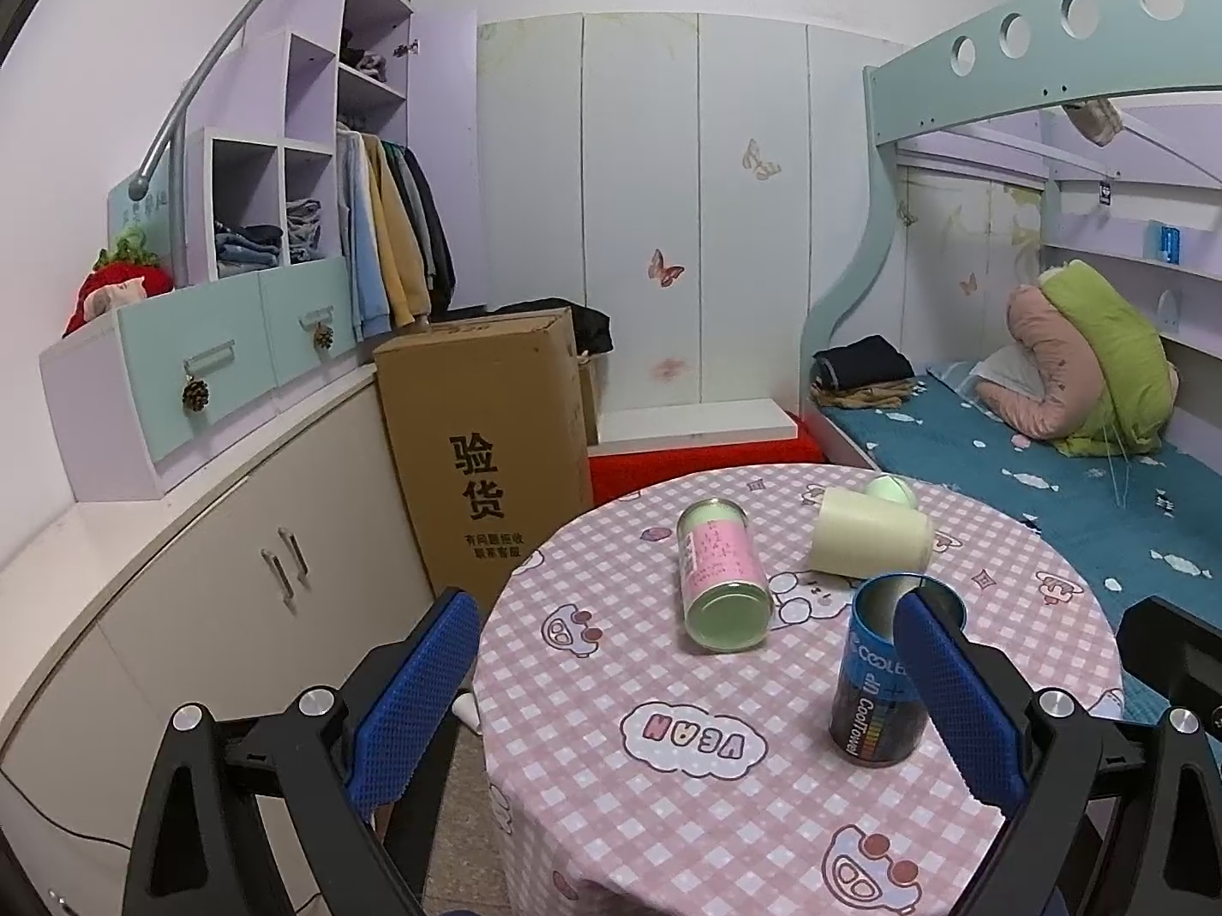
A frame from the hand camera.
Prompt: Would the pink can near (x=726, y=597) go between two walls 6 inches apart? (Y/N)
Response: Y

